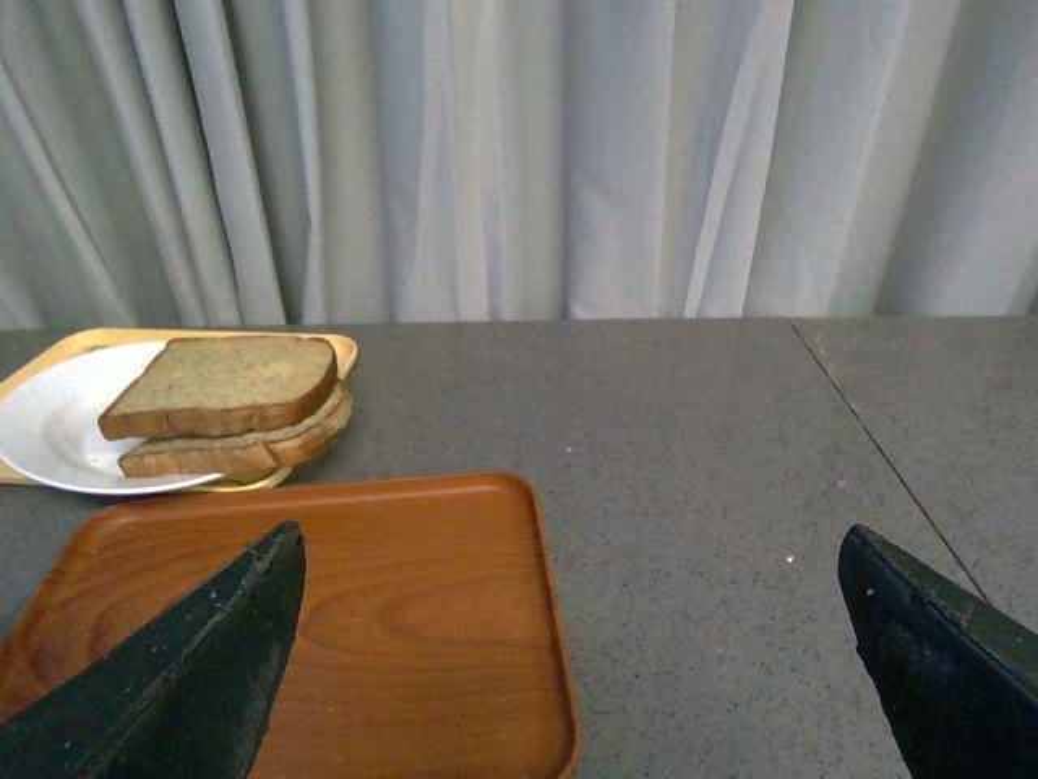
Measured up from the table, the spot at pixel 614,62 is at 0.252 metres.
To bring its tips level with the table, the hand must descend 0.238 metres.
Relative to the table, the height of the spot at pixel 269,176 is 0.152 metres.
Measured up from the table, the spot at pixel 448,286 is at 0.043 metres.
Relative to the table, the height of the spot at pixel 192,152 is 0.180 metres.
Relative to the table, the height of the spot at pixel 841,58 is 0.254 metres.
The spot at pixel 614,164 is 0.170 metres above the table.
